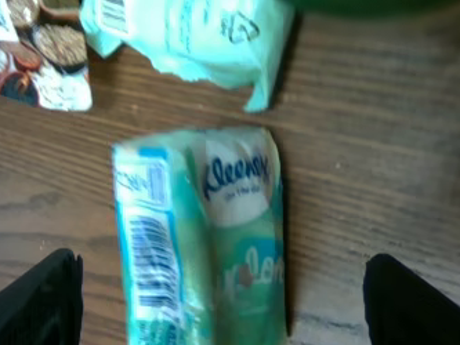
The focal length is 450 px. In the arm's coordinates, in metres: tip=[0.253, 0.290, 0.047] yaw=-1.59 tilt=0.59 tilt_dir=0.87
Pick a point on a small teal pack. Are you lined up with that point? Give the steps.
Small teal pack: at (198, 177)
Going straight down, the gripper lands at: (316, 208)
Error right in the picture ≈ -0.017 m
Error up in the picture ≈ 0.017 m
Picture right, in the arm's axes = (cos(yaw), sin(yaw)) = (cos(-1.59), sin(-1.59)) = (-0.019, -1.000)
Picture up, in the arm's axes = (-sin(yaw), cos(yaw)) = (1.000, -0.019)
Move = error right × picture right + error up × picture up = -0.017 × (-0.019, -1.000) + 0.017 × (1.000, -0.019) = (0.017, 0.017) m
Target = tip + move = (0.253, 0.290) + (0.017, 0.017) = (0.270, 0.307) m
Length of the move = √(0.017² + 0.017²) = 0.024 m
Lined up (within 0.02 m)? 0.024 ≥ 0.02, so no
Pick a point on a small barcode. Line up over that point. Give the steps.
Small barcode: at (154, 262)
Going straight down, the gripper lands at: (316, 208)
Error right in the picture ≈ -0.027 m
Error up in the picture ≈ -0.006 m
Picture right, in the arm's axes = (cos(yaw), sin(yaw)) = (cos(-1.59), sin(-1.59)) = (-0.019, -1.000)
Picture up, in the arm's axes = (-sin(yaw), cos(yaw)) = (1.000, -0.019)
Move = error right × picture right + error up × picture up = -0.027 × (-0.019, -1.000) + (-0.006) × (1.000, -0.019) = (-0.005, 0.027) m
Target = tip + move = (0.253, 0.290) + (-0.005, 0.027) = (0.248, 0.317) m
Length of the move = √((-0.005)² + 0.027²) = 0.027 m
Already lined up (within 0.02 m)? 0.027 ≥ 0.02, so no
